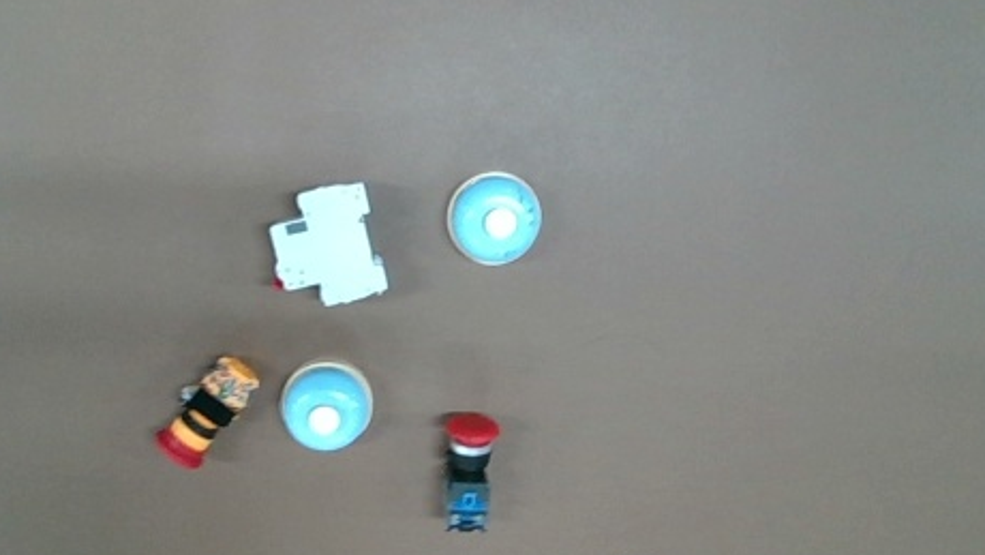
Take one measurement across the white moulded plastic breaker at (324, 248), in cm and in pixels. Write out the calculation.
Physical size: about 7.8 cm
Edge pixels: (310, 189), (338, 304)
Size in the image = sqrt((338 - 310)^2 + (304 - 189)^2) = 118 px
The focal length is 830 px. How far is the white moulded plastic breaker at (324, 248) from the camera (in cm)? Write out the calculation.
Distance = focal length * physical size / size in the image = 830 * 7.8 / 118 = 54.9 cm
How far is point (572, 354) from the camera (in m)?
0.61
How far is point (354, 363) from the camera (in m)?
0.60
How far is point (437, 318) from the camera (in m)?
0.59
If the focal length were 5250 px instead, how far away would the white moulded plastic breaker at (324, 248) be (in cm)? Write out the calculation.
Distance = focal length * physical size / size in the image = 5250 * 7.8 / 118 = 347.0 cm
